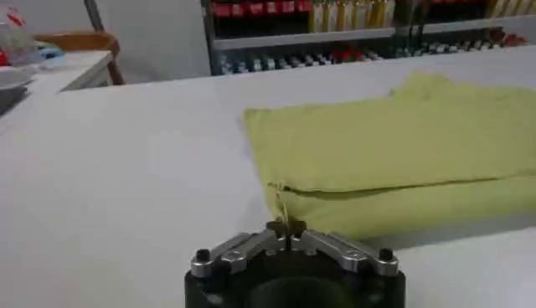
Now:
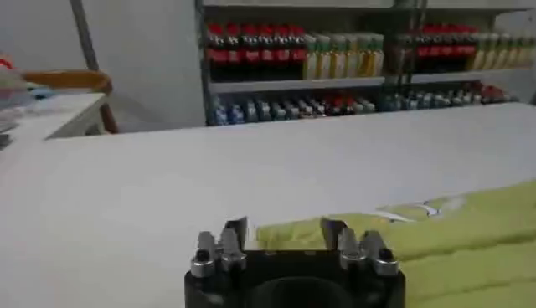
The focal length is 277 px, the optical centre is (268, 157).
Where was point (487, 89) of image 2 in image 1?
[508, 38]
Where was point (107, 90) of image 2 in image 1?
[114, 49]
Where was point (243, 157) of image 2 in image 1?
[241, 102]
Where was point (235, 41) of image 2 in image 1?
out of view
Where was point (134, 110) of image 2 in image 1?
[142, 71]
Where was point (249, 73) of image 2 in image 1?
[253, 27]
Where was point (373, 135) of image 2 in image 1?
[369, 80]
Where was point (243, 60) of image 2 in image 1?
[246, 13]
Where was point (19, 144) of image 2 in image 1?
[37, 96]
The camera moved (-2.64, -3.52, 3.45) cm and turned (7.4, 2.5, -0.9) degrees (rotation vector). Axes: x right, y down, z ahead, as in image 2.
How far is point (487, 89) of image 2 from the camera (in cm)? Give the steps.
Match in image 1: (508, 38)
Lens distortion: small
Without the rotation = (508, 38) rotated by (-7.4, -2.5, 0.9) degrees = (479, 85)
Parallax in x = 479 − 487 = -8 px, too small to triangulate
Estimated depth ≈ 172.1 cm
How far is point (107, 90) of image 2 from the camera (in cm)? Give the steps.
Match in image 1: (114, 49)
Lens distortion: small
Without the rotation = (114, 49) rotated by (-7.4, -2.5, 0.9) degrees = (106, 84)
Parallax in y = 84 − 90 = -6 px, too small to triangulate
Estimated depth ≈ 126.6 cm
